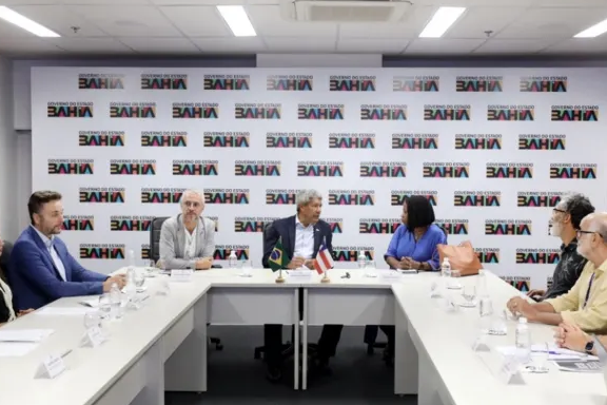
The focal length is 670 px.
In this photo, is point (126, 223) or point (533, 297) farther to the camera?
point (126, 223)

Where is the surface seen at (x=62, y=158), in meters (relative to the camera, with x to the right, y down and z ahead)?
(-2.55, -0.46, 7.13)

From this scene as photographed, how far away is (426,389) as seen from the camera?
3179 mm

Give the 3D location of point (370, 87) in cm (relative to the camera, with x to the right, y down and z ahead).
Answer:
(70, -120, 701)

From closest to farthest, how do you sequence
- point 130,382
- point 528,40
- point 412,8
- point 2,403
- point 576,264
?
point 2,403
point 130,382
point 576,264
point 412,8
point 528,40

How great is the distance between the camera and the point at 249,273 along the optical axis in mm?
4945

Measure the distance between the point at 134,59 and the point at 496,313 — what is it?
17.3 feet

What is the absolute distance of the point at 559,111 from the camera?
695cm

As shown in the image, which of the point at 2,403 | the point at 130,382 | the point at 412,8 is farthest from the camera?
the point at 412,8

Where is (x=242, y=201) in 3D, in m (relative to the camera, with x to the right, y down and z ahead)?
(-0.64, 0.00, 7.11)

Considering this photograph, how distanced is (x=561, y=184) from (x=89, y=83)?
5.05m

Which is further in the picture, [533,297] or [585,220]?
[533,297]

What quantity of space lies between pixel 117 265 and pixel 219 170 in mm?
1485

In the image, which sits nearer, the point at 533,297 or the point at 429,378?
the point at 429,378

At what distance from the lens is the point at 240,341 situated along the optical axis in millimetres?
5941

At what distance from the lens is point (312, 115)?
7044 millimetres

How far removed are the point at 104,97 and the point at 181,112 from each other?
0.83 meters

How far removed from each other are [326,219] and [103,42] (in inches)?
110

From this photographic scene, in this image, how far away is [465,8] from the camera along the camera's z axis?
498 cm

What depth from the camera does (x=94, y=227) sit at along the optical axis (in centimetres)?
713

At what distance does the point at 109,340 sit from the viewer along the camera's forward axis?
115 inches

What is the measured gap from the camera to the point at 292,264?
5.10 m

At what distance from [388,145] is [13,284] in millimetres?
4144
